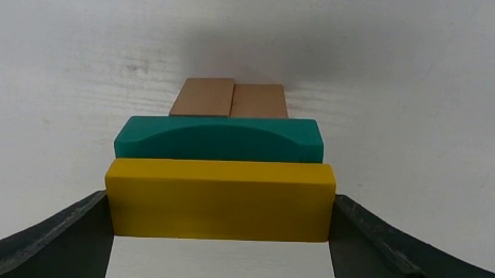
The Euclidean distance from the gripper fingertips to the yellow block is 12 millimetres.
